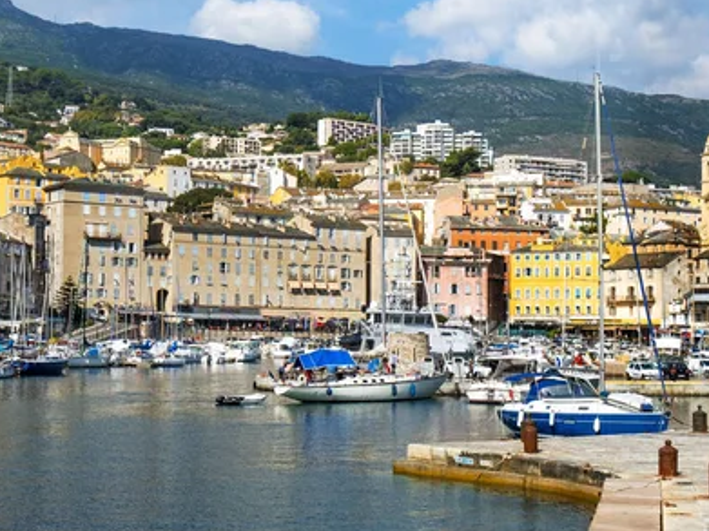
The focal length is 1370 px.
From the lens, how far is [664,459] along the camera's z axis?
25893 millimetres

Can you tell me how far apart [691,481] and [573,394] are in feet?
46.0

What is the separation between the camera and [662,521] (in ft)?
69.0

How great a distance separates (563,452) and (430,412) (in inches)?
954

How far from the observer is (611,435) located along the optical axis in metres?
36.3

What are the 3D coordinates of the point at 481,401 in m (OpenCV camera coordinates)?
(5.59, 6.00, 60.60)

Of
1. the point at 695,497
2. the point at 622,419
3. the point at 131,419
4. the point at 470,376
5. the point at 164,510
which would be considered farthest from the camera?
the point at 470,376

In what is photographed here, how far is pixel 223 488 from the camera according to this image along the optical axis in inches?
1252

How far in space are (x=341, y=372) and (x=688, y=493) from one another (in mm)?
38379

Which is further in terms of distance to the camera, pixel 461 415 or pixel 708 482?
pixel 461 415

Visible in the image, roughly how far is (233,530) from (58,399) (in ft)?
123

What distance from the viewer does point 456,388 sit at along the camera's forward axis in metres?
67.0

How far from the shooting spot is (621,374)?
78.7 meters

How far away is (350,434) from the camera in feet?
150

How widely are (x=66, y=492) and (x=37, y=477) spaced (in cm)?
276

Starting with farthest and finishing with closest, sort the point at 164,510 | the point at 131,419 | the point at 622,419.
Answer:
the point at 131,419, the point at 622,419, the point at 164,510

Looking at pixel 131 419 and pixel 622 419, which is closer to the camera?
pixel 622 419

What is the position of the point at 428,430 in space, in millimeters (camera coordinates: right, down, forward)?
(2568, 5709, 47480)

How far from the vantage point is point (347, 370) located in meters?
61.9

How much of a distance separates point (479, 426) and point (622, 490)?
24.2 metres

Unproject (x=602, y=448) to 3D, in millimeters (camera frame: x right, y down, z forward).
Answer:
(5804, 4284, 32254)

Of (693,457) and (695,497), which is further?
(693,457)

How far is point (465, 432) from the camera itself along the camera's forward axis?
46586 millimetres
